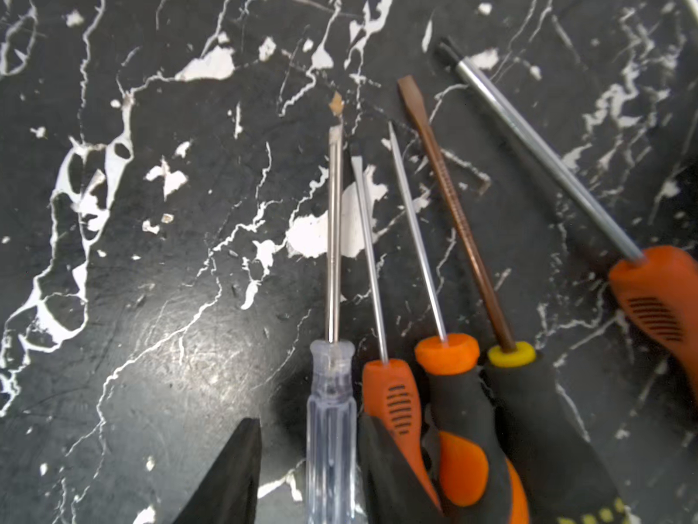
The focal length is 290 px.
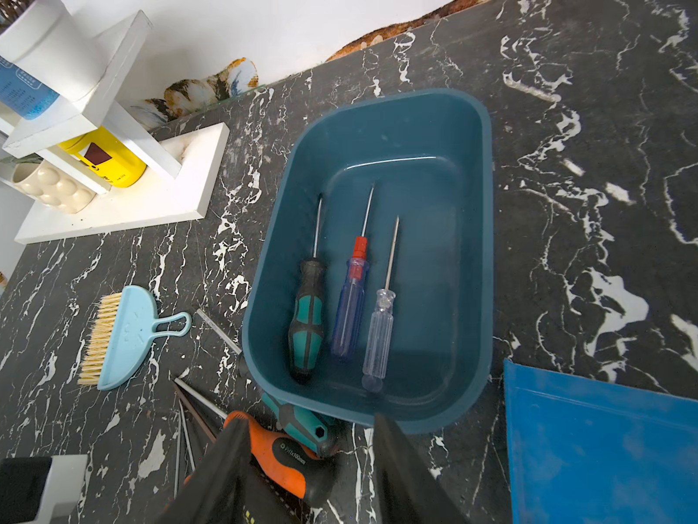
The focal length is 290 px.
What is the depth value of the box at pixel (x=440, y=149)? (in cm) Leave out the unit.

28.1

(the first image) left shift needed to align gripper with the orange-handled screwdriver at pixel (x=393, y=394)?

nope

